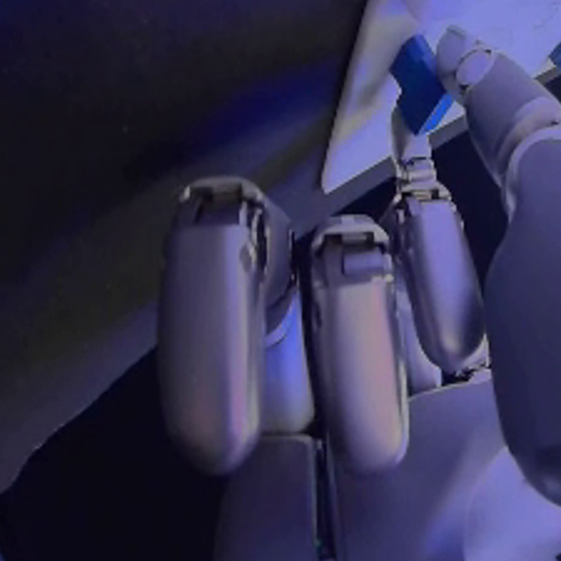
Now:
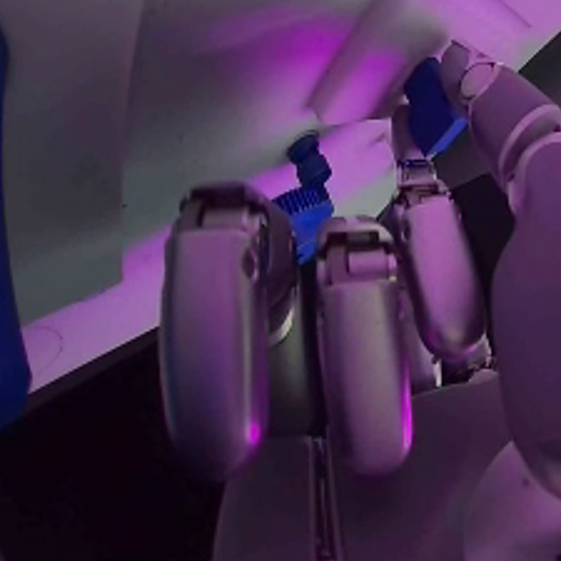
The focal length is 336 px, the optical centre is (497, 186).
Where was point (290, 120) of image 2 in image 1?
out of view
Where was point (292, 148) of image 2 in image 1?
out of view
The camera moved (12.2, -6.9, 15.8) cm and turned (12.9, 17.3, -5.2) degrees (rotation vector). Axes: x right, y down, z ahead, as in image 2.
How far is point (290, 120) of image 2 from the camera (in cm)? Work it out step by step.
Match in image 1: out of view, so can't triangulate
Depth by eye: about 10.7 cm
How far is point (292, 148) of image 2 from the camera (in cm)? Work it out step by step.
Match in image 1: out of view, so can't triangulate
Depth by eye: about 12.1 cm
